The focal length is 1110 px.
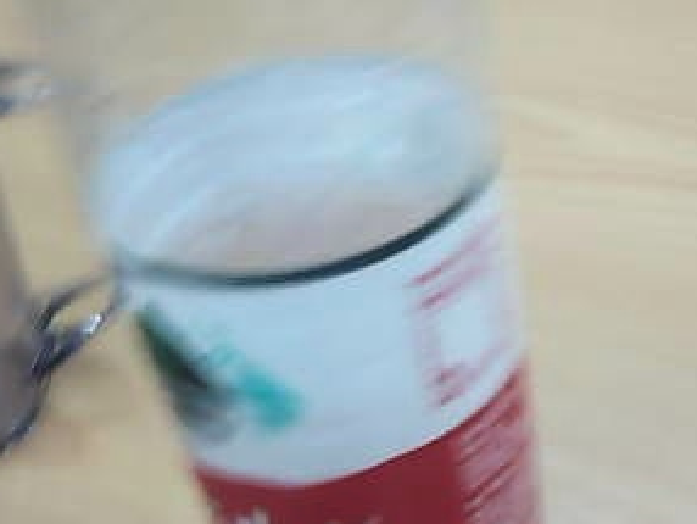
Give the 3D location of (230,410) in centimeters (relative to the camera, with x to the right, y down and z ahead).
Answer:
(-1.7, 2.2, 16.2)

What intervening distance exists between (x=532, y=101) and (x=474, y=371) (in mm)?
278

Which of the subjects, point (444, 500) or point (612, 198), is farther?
point (612, 198)

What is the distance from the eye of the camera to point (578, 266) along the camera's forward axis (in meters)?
0.340

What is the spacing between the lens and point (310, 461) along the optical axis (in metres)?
0.165

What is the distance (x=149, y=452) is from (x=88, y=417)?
2.6cm

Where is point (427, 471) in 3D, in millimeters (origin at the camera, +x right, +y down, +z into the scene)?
(12, 32, 171)

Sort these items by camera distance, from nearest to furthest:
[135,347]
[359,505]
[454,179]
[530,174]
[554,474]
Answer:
[454,179]
[359,505]
[554,474]
[135,347]
[530,174]

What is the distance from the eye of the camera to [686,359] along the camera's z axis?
30.0cm

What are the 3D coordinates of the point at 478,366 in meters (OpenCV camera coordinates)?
(0.020, 0.016, 0.167)

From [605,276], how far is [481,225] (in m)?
0.187

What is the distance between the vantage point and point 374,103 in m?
0.142

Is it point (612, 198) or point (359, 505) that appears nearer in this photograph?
point (359, 505)

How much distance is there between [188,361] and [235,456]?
0.75 inches

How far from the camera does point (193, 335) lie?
155mm

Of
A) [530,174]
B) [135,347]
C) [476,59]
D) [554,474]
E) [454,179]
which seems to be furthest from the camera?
[476,59]

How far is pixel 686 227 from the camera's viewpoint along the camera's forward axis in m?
0.347

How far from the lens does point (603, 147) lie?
0.392m

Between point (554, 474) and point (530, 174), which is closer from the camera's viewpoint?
point (554, 474)

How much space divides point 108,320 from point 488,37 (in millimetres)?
219

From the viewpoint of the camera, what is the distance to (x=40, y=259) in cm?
39.2

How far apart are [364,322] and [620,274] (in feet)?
0.656

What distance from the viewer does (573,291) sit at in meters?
0.331
